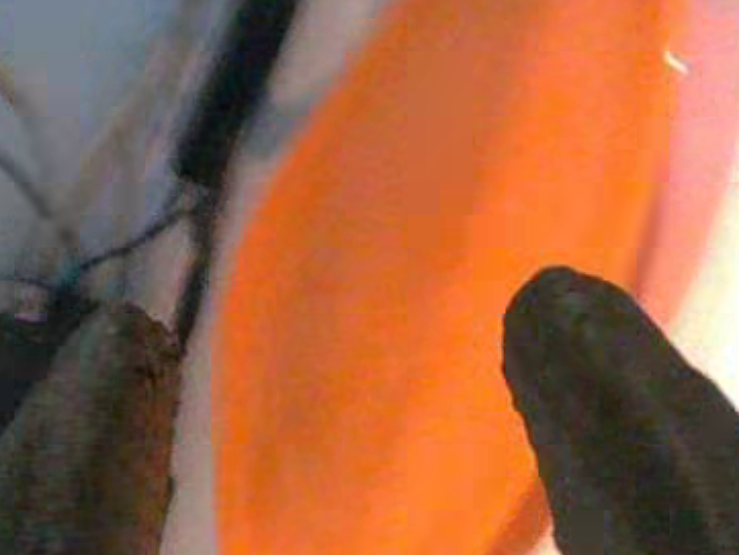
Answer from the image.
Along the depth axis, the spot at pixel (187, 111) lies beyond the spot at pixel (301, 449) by 26.1 centimetres.
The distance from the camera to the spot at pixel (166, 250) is 57.0 centimetres.
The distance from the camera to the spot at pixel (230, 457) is 31.8 centimetres.
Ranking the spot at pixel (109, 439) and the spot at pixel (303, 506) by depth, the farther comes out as the spot at pixel (303, 506).
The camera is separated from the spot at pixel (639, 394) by 7.5 centimetres.
